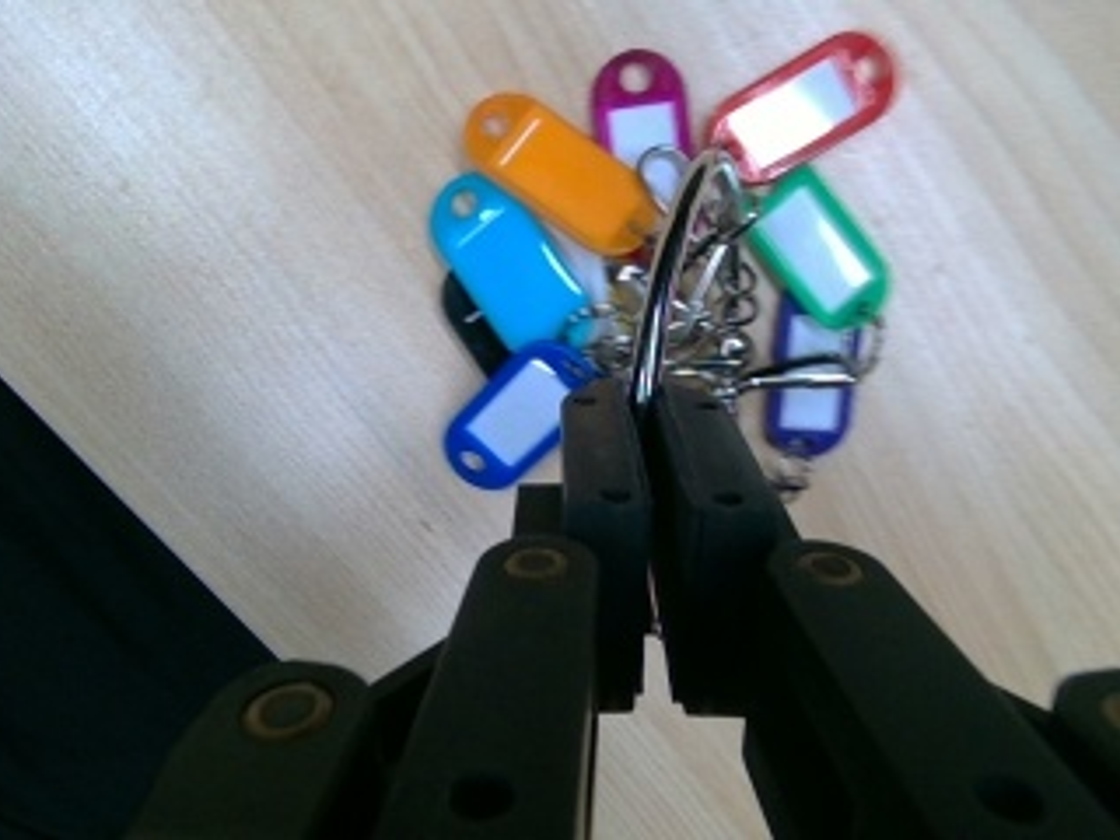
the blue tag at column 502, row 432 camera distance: 18 cm
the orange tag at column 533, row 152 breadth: 2 cm
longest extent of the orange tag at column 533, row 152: 5 cm
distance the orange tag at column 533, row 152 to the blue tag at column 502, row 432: 6 cm
